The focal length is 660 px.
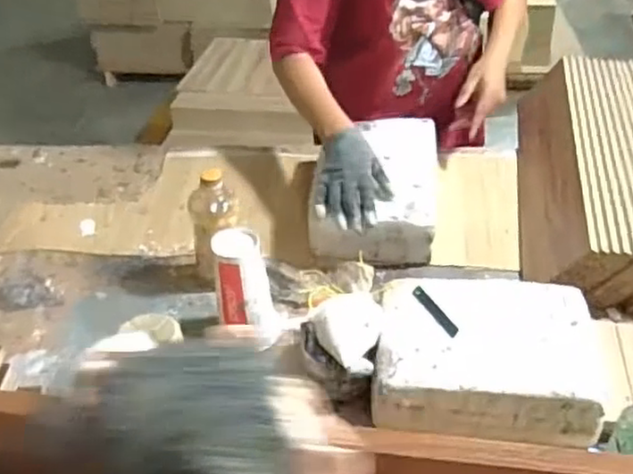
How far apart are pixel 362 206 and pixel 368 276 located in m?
0.15

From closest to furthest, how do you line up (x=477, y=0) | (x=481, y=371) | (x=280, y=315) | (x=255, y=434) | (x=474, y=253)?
(x=255, y=434) < (x=481, y=371) < (x=280, y=315) < (x=474, y=253) < (x=477, y=0)

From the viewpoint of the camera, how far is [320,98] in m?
1.12

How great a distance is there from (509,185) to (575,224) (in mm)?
240

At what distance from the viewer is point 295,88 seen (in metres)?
1.15

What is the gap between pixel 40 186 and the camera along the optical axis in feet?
4.03

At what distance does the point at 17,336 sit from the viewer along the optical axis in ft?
3.03

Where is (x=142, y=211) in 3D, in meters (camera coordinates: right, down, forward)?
(-0.305, -0.045, 1.163)

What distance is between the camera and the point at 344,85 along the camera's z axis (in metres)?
1.25

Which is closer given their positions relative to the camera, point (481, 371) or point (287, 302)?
point (481, 371)

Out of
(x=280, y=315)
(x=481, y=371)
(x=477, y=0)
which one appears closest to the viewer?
(x=481, y=371)

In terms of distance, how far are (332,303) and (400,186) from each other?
0.27m

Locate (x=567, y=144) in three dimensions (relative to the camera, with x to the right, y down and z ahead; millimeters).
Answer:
(423, -157, 1118)

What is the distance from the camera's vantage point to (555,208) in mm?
1055

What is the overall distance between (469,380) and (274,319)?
29.8 centimetres

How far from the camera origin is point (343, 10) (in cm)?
116.6

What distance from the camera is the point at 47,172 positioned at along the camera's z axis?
1268 mm

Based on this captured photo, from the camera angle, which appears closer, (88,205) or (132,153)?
(88,205)

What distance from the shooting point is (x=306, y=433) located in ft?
0.95

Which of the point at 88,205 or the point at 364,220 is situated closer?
the point at 364,220

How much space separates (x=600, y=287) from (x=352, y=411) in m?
0.40

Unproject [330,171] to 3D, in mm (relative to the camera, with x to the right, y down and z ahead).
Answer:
(22, -100, 1020)

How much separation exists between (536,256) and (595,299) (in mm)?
114
